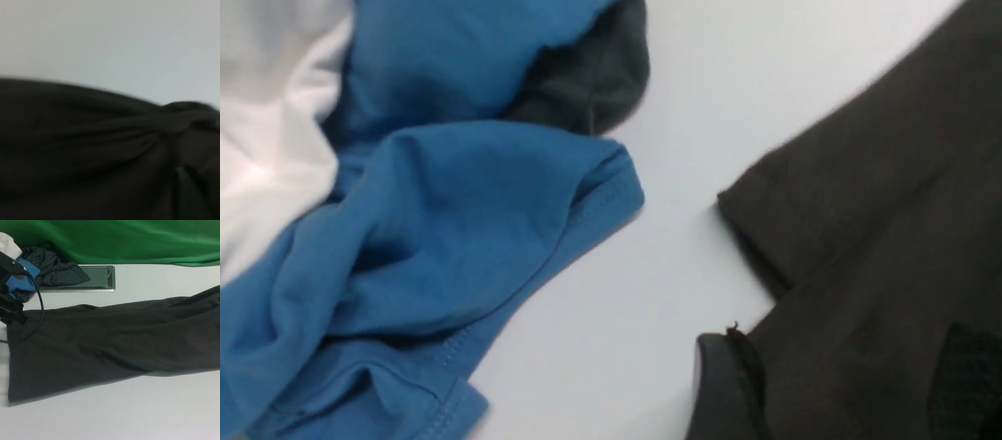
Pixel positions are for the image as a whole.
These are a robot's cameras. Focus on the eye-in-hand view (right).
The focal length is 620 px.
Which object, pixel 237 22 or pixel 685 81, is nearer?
pixel 237 22

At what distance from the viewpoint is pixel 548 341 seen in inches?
7.37

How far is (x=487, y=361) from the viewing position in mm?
191

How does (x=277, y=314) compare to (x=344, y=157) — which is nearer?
(x=277, y=314)

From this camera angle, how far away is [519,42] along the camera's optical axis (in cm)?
16.0

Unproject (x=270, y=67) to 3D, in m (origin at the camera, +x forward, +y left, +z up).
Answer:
(0.171, 0.093, 0.042)

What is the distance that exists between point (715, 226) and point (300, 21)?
12.8 centimetres

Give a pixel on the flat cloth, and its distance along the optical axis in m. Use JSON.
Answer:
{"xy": [885, 209], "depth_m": 0.167}

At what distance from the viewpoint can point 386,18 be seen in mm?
162

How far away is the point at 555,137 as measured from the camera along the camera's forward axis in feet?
0.538

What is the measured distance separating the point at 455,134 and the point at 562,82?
1.29 inches

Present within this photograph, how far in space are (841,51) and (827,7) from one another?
14mm

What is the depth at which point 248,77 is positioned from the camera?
17.0 cm

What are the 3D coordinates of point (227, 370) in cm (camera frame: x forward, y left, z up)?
(14.7, 9.0, -3.5)

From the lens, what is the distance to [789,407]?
0.164 metres

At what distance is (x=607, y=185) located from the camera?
180 mm

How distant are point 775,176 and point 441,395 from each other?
11.1cm
